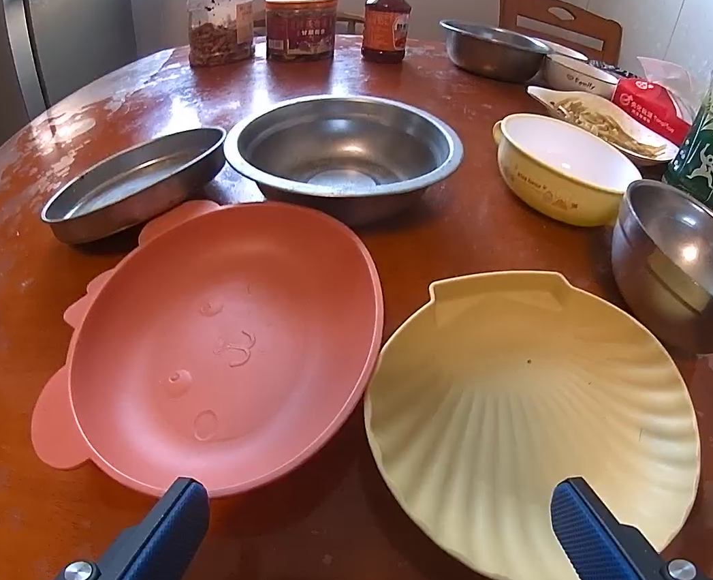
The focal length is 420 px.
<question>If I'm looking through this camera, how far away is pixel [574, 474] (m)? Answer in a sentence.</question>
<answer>I'd estimate 0.145 metres.</answer>
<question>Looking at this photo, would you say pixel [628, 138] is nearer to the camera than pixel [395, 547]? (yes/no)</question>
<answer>no</answer>
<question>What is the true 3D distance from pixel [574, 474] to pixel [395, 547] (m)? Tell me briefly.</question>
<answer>roughly 0.082 metres</answer>
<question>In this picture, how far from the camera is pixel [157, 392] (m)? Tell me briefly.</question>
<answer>Roughly 0.162 metres.</answer>
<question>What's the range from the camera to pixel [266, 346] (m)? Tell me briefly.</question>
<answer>0.181 metres, roughly.</answer>
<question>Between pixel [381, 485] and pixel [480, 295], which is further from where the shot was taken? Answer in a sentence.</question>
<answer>Pixel [480, 295] is further.</answer>
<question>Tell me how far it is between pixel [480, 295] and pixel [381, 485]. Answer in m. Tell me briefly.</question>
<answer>Approximately 0.097 metres.</answer>
